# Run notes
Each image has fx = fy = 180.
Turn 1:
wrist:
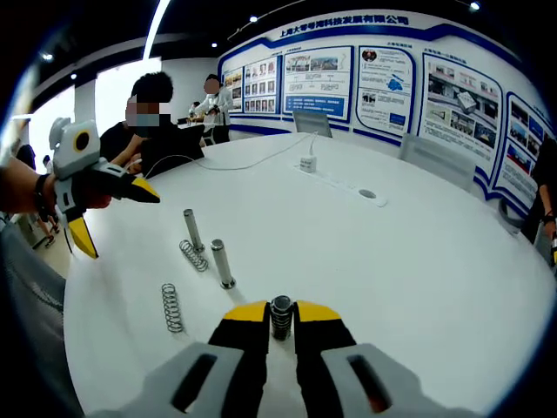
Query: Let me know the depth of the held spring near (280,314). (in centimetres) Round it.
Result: Approx. 11 cm
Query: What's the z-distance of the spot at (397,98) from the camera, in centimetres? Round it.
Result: Approx. 136 cm
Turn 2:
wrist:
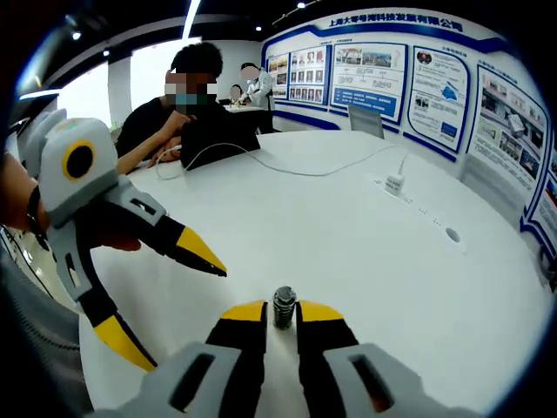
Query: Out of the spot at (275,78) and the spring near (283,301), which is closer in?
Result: The spring near (283,301)
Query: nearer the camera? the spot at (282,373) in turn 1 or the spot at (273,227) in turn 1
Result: The spot at (282,373) in turn 1
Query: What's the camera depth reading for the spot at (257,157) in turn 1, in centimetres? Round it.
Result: Approx. 56 cm
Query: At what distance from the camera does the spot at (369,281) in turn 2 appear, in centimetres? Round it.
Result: Approx. 18 cm
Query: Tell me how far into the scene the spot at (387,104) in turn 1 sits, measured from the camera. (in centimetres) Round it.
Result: Approx. 148 cm
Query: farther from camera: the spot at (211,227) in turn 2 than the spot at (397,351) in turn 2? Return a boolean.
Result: True
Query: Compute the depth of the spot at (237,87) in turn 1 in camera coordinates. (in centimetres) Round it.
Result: Approx. 319 cm
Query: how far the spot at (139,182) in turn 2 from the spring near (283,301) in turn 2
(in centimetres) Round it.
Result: Approx. 45 cm
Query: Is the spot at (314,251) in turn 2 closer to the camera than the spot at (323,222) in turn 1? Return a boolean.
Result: True
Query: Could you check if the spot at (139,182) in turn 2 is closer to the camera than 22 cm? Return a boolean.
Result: False
